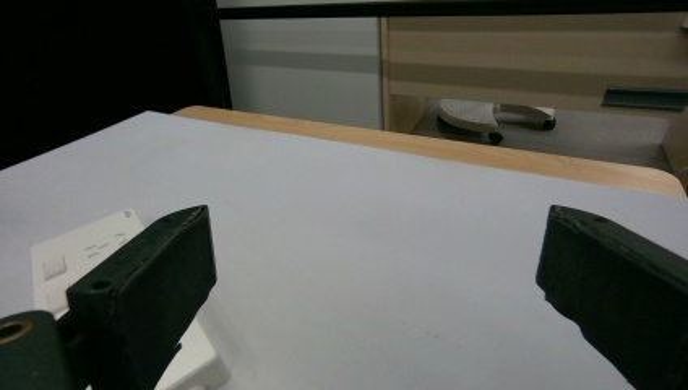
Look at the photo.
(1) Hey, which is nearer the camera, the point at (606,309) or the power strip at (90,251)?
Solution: point at (606,309)
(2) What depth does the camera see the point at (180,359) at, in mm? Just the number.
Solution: 203
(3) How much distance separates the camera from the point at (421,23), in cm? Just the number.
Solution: 135.6
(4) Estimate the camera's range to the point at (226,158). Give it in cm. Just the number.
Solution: 47.4
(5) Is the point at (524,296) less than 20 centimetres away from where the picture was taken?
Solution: no
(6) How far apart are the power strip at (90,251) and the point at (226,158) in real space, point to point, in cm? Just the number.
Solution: 21.3
